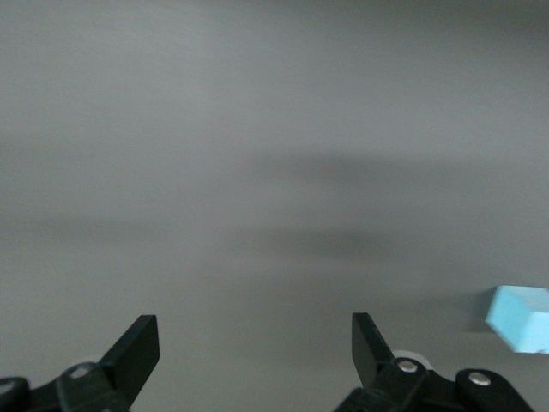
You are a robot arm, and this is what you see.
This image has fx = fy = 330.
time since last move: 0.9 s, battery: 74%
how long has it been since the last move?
it's been 0.9 s since the last move.
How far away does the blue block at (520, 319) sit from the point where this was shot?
That's 404 millimeters.
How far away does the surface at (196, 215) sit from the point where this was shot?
I'd estimate 396 millimeters.
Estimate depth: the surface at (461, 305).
445 millimeters from the camera.
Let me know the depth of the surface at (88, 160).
Close to 372 millimeters.
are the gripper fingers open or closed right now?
open
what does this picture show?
a robot gripper's two black fingers over a plain grey surface, with a light blue block off to the right.
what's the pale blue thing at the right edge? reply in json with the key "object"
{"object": "block"}
